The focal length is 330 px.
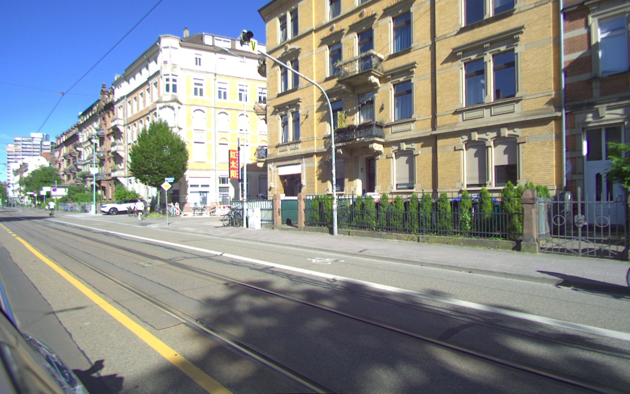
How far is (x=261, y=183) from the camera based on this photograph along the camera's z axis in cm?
4300

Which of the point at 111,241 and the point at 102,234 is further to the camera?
the point at 102,234

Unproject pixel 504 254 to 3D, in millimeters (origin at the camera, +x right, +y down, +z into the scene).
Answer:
(4946, 1460, 8336)

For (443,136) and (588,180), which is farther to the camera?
(443,136)

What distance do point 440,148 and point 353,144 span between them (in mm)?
4638

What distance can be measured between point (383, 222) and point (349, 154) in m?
8.62

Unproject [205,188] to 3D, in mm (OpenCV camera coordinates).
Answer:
(-12879, -913, 40435)

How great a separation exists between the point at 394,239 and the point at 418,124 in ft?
26.6

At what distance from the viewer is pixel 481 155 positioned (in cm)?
1469

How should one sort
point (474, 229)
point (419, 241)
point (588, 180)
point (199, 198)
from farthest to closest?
point (199, 198)
point (588, 180)
point (419, 241)
point (474, 229)

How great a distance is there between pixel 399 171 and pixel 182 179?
24.3 metres

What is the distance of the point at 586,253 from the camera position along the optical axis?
813cm

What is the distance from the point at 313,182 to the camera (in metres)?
21.7

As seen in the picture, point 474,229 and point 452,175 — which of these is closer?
point 474,229

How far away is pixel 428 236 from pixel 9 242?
53.4ft

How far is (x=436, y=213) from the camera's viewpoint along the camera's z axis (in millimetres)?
10432

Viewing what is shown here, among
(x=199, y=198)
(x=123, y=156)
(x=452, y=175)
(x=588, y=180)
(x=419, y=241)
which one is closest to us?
(x=419, y=241)

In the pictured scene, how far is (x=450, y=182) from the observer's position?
1546 cm

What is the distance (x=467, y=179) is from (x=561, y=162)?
353cm

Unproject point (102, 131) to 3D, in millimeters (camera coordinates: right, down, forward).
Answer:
(-35510, -10713, 56055)

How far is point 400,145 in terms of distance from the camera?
17403 mm

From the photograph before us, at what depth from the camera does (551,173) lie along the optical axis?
12.8 meters

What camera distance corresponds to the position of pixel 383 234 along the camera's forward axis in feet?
37.0
